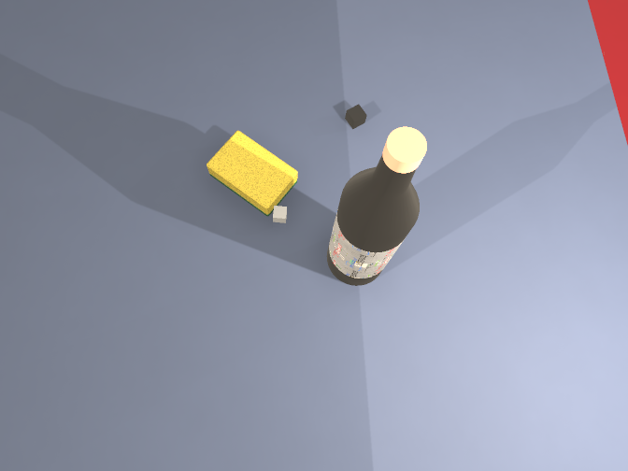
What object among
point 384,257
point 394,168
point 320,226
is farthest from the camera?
point 320,226

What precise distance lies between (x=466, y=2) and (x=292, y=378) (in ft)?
2.084

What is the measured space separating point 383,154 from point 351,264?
0.199m

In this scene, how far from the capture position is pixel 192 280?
0.632 meters

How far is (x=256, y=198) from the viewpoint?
2.093 feet

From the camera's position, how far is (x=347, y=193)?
18.30 inches

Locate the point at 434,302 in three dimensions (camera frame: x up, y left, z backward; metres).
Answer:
(-0.085, -0.153, -0.638)

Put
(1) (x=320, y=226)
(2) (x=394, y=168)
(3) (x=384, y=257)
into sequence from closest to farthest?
(2) (x=394, y=168) → (3) (x=384, y=257) → (1) (x=320, y=226)

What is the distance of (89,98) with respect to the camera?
709 mm

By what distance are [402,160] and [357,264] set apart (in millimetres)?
203

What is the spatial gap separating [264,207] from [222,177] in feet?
0.229

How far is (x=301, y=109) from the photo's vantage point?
2.357ft

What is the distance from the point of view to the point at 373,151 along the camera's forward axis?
2.303ft

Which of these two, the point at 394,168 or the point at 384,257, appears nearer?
the point at 394,168

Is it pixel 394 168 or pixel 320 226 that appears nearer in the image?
pixel 394 168

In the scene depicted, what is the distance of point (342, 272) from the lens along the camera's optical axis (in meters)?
0.602

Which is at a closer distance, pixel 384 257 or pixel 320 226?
pixel 384 257

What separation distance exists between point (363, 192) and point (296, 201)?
244 millimetres

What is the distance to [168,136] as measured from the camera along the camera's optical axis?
2.280 ft

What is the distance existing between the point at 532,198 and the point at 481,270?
132 mm

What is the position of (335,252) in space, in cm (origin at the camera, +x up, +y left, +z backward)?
(-2.0, -2.4, -57.2)

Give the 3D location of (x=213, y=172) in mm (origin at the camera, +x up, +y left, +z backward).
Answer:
(83, 132, -656)

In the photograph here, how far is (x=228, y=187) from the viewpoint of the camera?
66.9 cm
